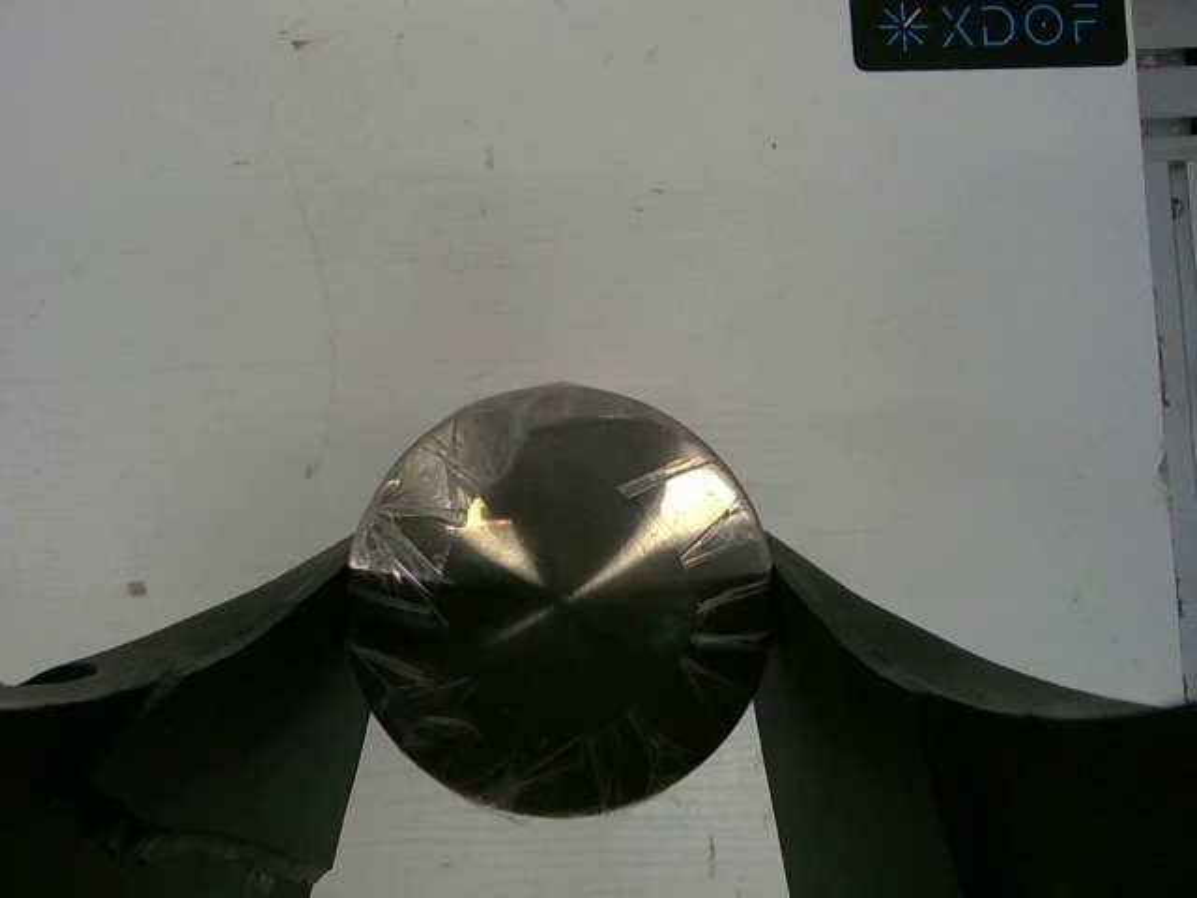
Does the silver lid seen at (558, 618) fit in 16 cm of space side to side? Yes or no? yes
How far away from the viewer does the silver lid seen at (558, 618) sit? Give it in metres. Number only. 0.110
